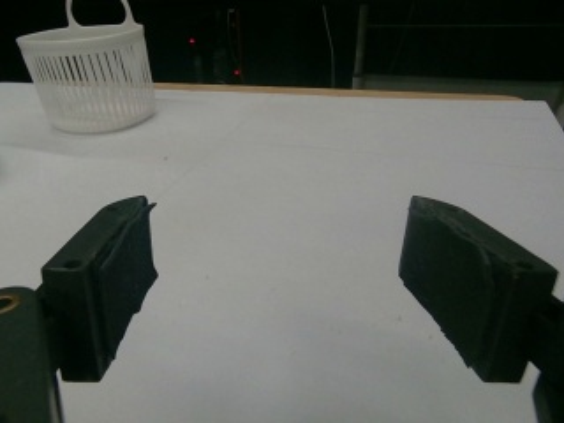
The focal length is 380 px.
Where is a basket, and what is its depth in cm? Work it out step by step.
Location: (87, 60)
Edges: (35, 88), (145, 44)
Size in pixels = √((145 − 35)² + (88 − 44)²) = 118 px
Real size ≈ 12.2 cm
Depth = focal length × real size / size in pixels = 380 × 12.2 / 118 = 39.3 cm
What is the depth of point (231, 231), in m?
0.241
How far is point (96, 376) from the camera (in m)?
0.072
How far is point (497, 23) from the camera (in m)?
1.349
